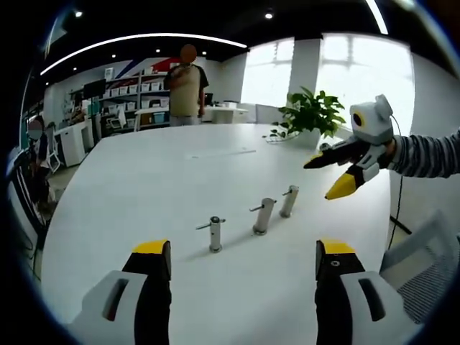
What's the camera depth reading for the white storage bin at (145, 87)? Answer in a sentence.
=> I'd say 134.8 inches.
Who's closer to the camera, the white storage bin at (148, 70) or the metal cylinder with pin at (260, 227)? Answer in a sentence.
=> The nearer one is the metal cylinder with pin.
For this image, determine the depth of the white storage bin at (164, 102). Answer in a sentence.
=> The camera is 157.1 inches from the white storage bin at (164, 102).
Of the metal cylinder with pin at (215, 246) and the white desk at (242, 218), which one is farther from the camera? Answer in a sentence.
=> It would be the white desk.
